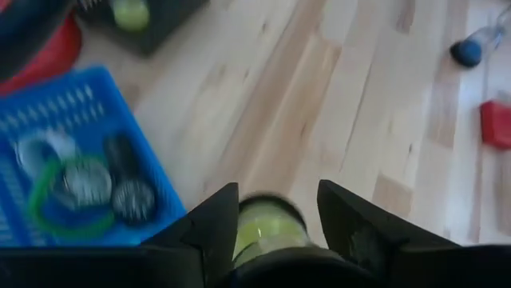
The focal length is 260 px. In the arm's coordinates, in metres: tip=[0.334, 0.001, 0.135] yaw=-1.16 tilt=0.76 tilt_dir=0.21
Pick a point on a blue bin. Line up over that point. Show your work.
Blue bin: at (75, 104)
Spot straight below the gripper: (240, 226)
Gap right in the image ≈ -0.148 m
Gap up in the image ≈ 0.092 m
Image right, in the arm's axes = (cos(yaw), sin(yaw)) = (cos(-1.16), sin(-1.16)) = (0.399, -0.917)
Image up, in the arm's axes = (-sin(yaw), cos(yaw)) = (0.917, 0.399)
Move = gap right × image right + gap up × image up = -0.148 × (0.399, -0.917) + 0.092 × (0.917, 0.399) = (0.025, 0.172) m
New position = tip + move = (0.334, 0.001) + (0.025, 0.172) = (0.359, 0.173) m
Distance to move = √(0.025² + 0.172²) = 0.174 m
Lined up before the move (within 0.02 m)? 0.174 ≥ 0.02, so no
